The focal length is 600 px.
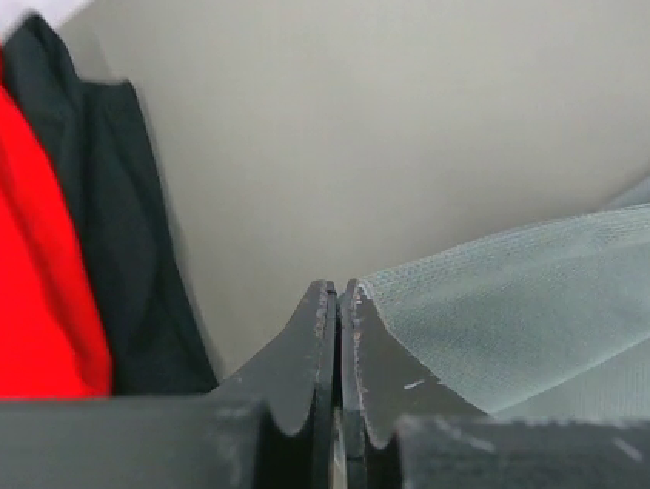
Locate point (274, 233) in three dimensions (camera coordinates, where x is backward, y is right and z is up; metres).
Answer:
(-0.256, -0.021, 0.005)

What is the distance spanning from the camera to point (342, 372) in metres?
0.092

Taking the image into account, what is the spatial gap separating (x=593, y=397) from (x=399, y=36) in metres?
0.161

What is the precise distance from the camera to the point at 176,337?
0.235 metres

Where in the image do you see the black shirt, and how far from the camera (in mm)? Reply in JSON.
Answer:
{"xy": [127, 250], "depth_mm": 241}

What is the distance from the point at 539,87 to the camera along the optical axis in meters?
0.227

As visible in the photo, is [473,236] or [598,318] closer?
[598,318]

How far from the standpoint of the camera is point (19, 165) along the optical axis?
233 millimetres

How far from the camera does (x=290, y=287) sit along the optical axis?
24.8 cm

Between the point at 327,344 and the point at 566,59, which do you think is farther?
the point at 566,59

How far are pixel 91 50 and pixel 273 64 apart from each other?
4.50 inches

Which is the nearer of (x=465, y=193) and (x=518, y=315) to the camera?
(x=518, y=315)

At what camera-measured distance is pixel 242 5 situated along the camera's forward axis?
0.954 ft

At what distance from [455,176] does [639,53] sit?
81 millimetres

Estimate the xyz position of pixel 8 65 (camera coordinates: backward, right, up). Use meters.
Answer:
(-0.261, -0.139, 0.078)

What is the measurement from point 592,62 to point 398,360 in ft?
0.584

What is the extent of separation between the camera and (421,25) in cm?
25.2

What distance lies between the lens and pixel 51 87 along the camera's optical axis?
0.258 metres
